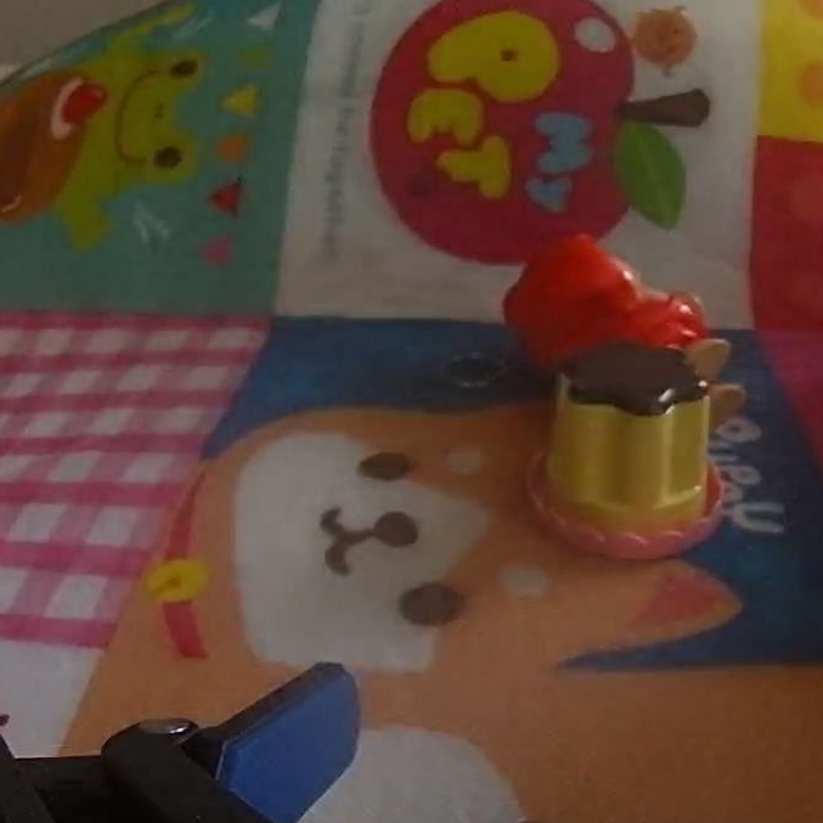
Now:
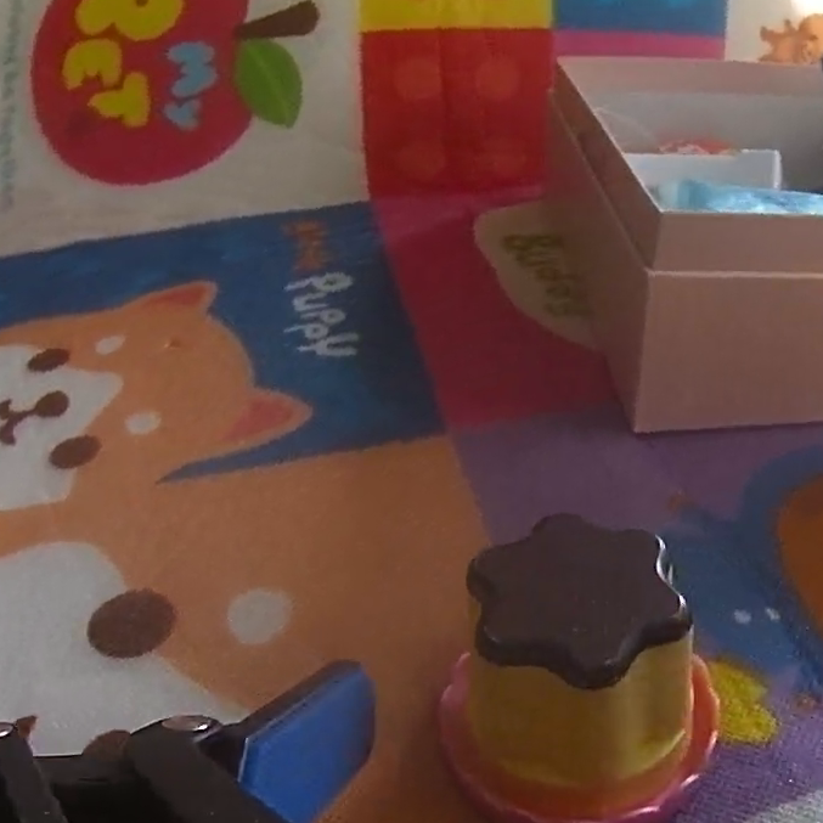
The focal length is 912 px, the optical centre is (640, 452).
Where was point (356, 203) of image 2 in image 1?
[741, 331]
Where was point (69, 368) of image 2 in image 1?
[415, 484]
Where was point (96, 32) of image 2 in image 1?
[452, 81]
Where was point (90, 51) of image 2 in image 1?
[444, 102]
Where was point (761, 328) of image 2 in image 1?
out of view
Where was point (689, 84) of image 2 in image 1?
out of view
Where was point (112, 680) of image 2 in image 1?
out of view
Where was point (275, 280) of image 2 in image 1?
hidden
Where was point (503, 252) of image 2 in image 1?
out of view
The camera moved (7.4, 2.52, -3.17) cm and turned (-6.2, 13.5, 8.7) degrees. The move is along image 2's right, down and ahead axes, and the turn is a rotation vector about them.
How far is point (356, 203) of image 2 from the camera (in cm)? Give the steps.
Same point in image 1: (741, 331)
Lens distortion: too large to triangulate
Depth ≈ 39.6 cm
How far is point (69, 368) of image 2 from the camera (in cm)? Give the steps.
Same point in image 1: (415, 484)
Lens distortion: too large to triangulate
Depth ≈ 27.2 cm
